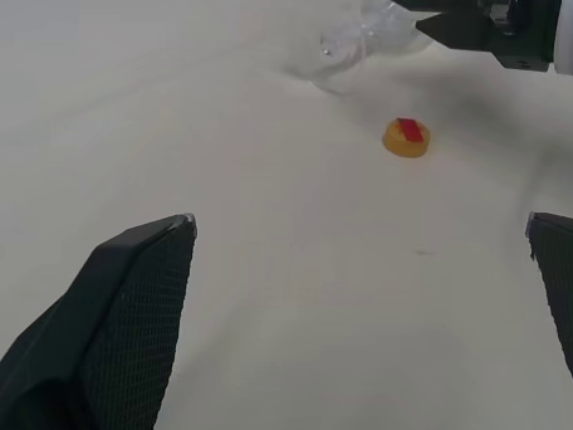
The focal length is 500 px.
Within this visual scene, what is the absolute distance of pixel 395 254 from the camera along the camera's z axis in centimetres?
26.2

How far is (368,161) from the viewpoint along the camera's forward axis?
0.318 metres

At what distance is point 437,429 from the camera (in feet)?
0.602

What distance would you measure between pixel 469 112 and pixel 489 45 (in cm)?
8.7

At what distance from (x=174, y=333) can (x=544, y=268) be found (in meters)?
0.072

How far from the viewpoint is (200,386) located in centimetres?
18.5

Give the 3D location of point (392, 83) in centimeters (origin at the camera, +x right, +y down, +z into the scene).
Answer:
(8.4, -10.4, 38.6)

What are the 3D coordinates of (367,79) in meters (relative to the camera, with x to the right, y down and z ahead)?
(0.065, -0.108, 0.389)

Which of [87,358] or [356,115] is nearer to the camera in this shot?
[87,358]

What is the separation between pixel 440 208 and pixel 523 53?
101mm

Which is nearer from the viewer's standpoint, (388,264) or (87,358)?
(87,358)

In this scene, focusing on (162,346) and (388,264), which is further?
(388,264)

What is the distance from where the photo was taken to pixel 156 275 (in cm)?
8.2

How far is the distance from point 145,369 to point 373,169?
25.3 cm

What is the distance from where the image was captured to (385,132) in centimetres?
33.0

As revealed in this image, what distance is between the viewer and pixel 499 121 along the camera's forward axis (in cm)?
36.0

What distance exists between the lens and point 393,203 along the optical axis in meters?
0.291

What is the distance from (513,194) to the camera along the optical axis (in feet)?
0.986

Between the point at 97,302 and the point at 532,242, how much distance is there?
0.271ft

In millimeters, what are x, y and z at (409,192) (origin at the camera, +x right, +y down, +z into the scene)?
(74, -13, 299)

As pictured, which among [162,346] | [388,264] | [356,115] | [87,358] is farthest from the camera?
[356,115]

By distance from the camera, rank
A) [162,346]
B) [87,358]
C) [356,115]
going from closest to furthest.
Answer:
[87,358] < [162,346] < [356,115]
